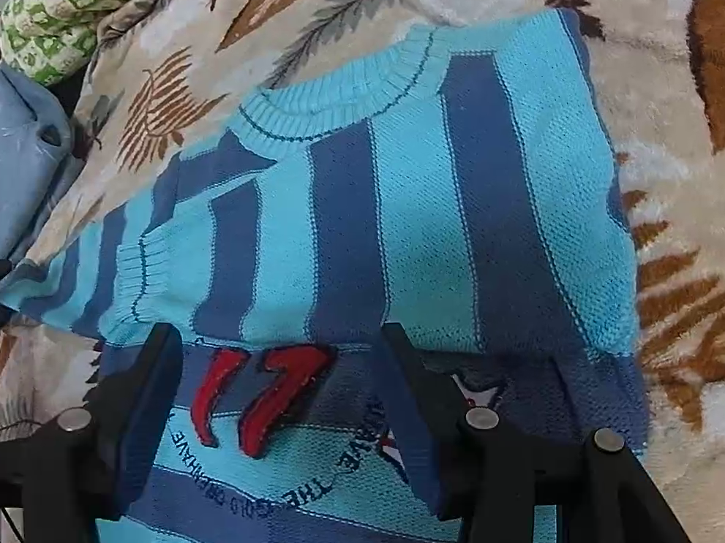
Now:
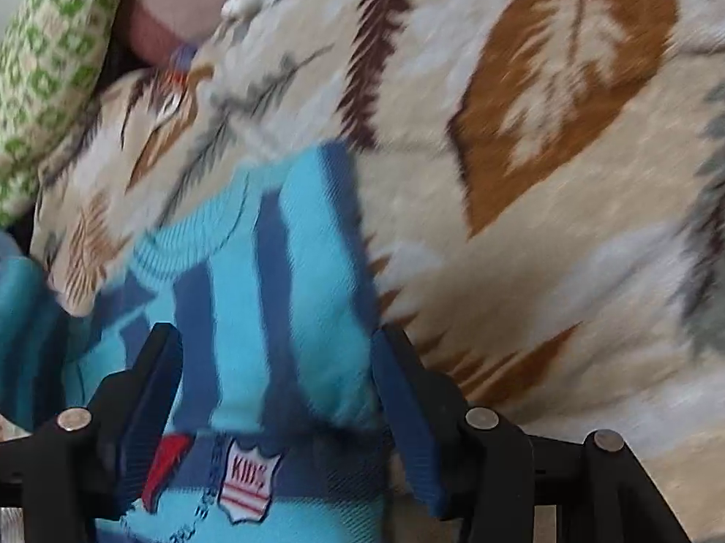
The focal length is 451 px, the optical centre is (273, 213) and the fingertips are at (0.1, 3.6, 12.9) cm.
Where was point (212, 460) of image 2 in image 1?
[371, 388]
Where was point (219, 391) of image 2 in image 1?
[384, 291]
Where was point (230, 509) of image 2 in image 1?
[400, 461]
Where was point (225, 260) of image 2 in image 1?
[397, 124]
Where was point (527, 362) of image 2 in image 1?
out of view
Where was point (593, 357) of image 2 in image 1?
out of view
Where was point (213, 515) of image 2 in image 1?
[369, 468]
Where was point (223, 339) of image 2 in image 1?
[393, 221]
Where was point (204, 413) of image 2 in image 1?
[359, 319]
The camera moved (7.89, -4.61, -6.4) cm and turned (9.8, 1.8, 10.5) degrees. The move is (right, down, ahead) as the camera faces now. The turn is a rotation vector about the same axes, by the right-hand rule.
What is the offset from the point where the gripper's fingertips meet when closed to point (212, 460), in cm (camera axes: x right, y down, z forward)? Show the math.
Match in image 1: (371, 388)
Lens distortion: too large to triangulate
Depth ≈ 20.9 cm
Right of the camera ≈ -3.2 cm
Down from the camera ≈ 13.0 cm
Offset = (right, down, depth) − fingertips = (-3.2, 13.0, 20.9) − (0.1, 3.6, 12.9) = (-3.3, 9.4, 8.0) cm
Between the fingers? no
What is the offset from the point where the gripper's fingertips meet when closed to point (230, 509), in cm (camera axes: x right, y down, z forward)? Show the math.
Match in image 1: (400, 461)
Lens distortion: too large to triangulate
Depth ≈ 18.5 cm
Right of the camera ≈ -2.1 cm
Down from the camera ≈ 14.5 cm
Offset = (right, down, depth) − fingertips = (-2.1, 14.5, 18.5) − (0.1, 3.6, 12.9) = (-2.2, 10.9, 5.6) cm
Between the fingers? no
